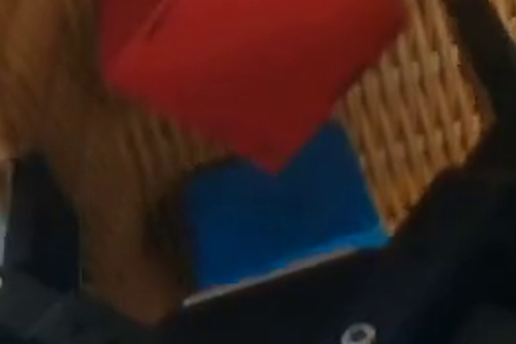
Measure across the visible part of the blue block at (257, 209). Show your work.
Physical size ≈ 4.8 cm
Opposite edges: (191, 227), (363, 182)
Size in the image = √((363 − 191)² + (227 − 182)²) = 178 px
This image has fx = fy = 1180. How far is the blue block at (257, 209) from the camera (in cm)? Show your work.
Depth = focal length × physical size ÷ size in the image = 1180 × 4.8 ÷ 178 = 31.8 cm
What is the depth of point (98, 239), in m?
0.318
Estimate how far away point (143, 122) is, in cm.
33.6
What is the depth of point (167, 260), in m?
0.364
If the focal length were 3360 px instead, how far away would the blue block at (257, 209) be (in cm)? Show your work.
Depth = focal length × physical size ÷ size in the image = 3360 × 4.8 ÷ 178 = 90.6 cm
